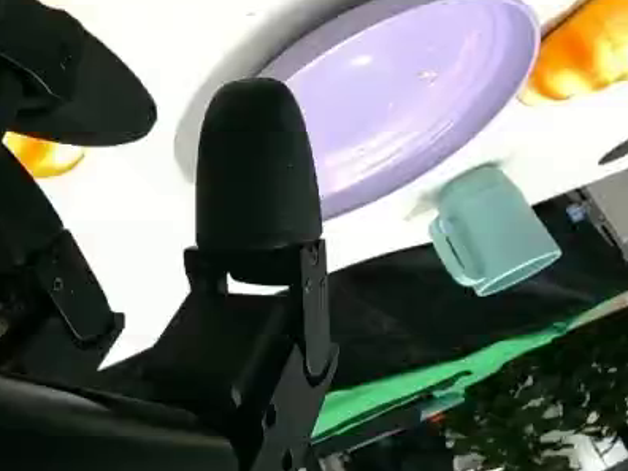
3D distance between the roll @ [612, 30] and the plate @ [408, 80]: 115 millimetres
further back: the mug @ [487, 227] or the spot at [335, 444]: the spot at [335, 444]
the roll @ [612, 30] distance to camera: 368 millimetres
